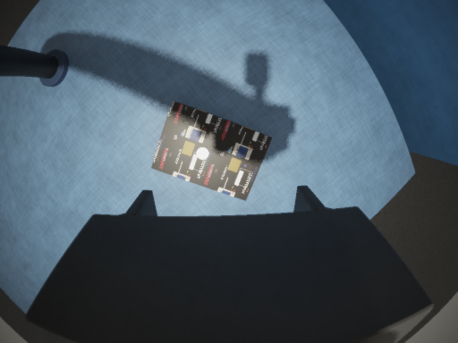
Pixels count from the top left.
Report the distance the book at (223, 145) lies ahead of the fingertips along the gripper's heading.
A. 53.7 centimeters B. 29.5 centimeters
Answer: B.
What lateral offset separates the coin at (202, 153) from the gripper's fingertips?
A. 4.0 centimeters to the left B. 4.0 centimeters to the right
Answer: A.
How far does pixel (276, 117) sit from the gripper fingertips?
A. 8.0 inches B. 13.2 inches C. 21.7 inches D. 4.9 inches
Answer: B.
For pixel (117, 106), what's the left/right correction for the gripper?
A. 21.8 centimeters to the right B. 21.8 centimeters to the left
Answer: B.
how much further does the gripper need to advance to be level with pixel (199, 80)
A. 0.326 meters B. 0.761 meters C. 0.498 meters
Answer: A.
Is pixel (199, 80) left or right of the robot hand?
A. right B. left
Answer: B.
